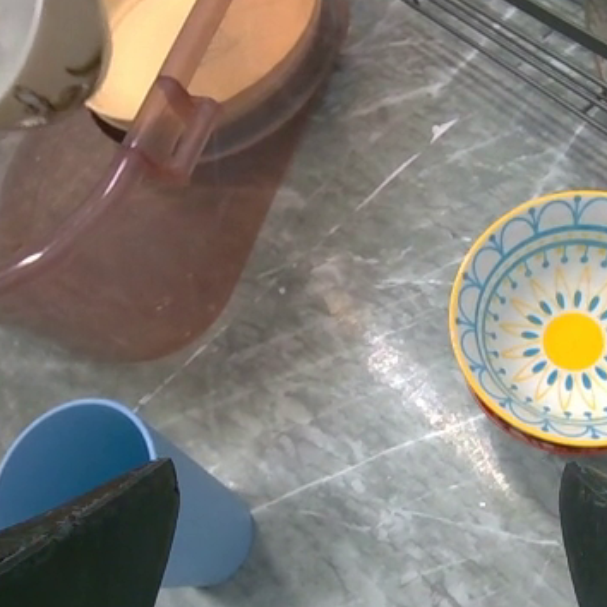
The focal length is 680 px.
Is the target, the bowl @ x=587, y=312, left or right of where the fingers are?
For alignment with the bowl @ x=587, y=312, the direction of travel is right.

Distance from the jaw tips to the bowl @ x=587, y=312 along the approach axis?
The axial distance from the jaws to the bowl @ x=587, y=312 is 17.9 centimeters.

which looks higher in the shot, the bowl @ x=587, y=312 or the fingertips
The bowl @ x=587, y=312 is higher in the shot.

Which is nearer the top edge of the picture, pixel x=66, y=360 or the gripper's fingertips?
Pixel x=66, y=360 is nearer the top of the picture than the gripper's fingertips.

